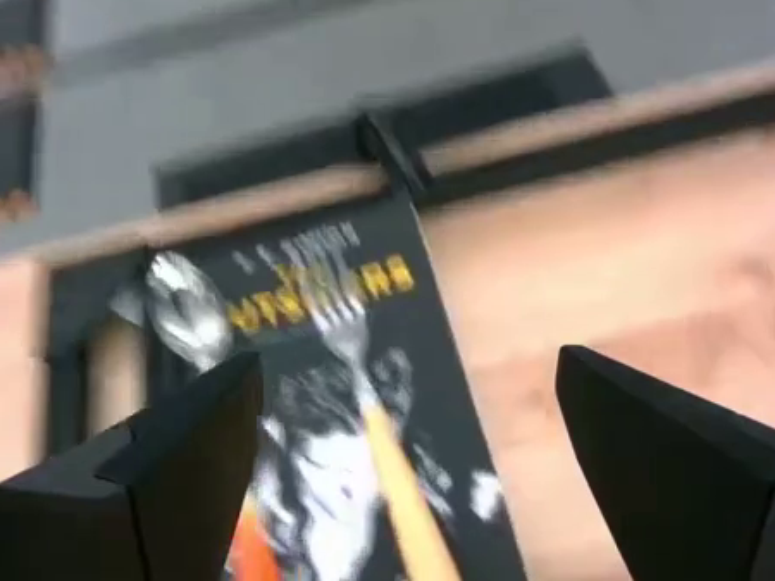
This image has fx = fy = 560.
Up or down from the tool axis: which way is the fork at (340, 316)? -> Move down.
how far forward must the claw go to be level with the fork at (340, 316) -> That'd be 6.8 inches.
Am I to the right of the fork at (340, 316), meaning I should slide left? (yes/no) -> Yes
